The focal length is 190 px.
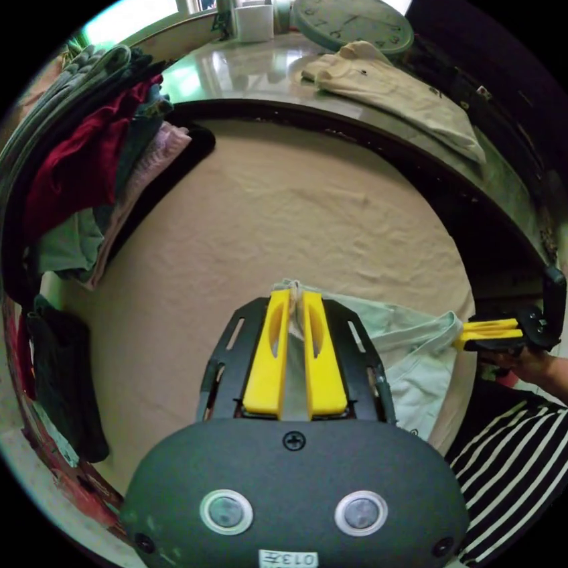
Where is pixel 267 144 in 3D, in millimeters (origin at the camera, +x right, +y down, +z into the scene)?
(-28, -210, 241)

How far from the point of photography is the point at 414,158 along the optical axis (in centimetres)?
21.8

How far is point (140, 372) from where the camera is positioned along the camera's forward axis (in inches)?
7.95

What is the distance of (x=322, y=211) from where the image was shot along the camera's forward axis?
22.7cm

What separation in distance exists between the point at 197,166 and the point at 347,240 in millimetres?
243

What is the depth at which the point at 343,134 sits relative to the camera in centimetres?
23.2

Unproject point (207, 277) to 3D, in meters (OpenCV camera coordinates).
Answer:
(-0.092, -0.008, 0.217)

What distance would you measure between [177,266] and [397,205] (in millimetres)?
314

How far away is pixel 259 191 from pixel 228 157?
3.26 inches

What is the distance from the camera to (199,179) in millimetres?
233

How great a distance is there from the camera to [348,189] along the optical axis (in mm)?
231

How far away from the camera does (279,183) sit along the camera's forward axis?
232mm

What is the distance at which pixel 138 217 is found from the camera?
0.739ft

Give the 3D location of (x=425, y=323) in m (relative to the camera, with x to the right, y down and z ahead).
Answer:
(0.181, 0.049, 0.196)

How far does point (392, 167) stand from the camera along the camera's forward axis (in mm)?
241

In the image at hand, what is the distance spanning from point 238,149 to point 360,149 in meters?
0.19

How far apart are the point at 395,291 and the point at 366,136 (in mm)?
237

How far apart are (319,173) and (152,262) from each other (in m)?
0.26
